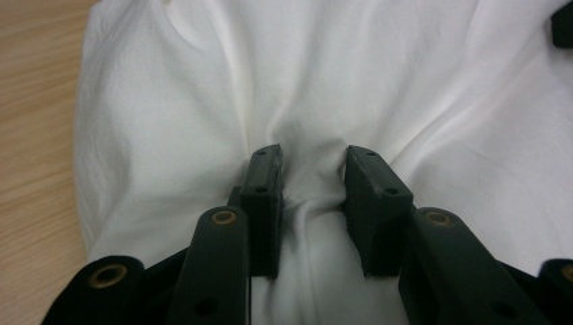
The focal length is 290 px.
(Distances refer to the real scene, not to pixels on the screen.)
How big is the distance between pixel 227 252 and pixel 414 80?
0.119m

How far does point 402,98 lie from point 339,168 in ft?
0.154

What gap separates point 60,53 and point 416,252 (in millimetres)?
252

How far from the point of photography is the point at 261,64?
127mm

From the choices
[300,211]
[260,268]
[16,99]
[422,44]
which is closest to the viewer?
[260,268]

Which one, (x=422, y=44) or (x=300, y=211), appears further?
(x=422, y=44)

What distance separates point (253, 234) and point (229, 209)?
1.2 cm

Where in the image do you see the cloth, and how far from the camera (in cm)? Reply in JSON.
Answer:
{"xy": [338, 81], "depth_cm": 12.6}

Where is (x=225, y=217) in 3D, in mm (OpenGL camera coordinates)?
(-16, -14, -76)

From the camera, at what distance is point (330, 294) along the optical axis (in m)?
0.087

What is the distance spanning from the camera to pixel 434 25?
14.0 centimetres

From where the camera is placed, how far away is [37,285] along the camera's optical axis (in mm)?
121

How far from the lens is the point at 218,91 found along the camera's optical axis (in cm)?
12.3

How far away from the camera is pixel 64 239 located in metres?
0.133

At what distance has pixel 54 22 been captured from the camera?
223 millimetres

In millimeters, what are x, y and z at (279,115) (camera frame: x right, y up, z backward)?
(-3, 20, -124)

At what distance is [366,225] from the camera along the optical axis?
0.281 ft

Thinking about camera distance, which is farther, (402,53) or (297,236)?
(402,53)
